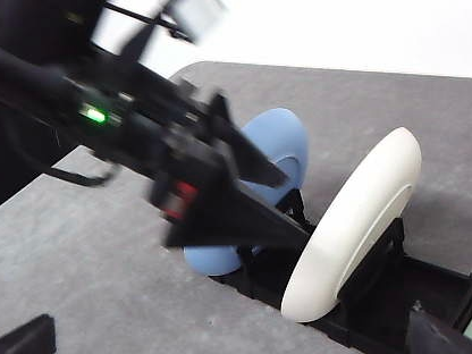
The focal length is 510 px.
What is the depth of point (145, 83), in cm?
32.4
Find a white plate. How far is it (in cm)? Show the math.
Pixel: (377, 191)
Opposite edges: (287, 318), (415, 139)
Size in pixels = sqrt((415 - 287)^2 + (318 - 139)^2) = 220 px
Physical size ≈ 17.9 cm
Depth = focal length * physical size / size in pixels = 510 * 17.9 / 220 = 41.5 cm
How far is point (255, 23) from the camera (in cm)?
96.7
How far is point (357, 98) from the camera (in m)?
0.819
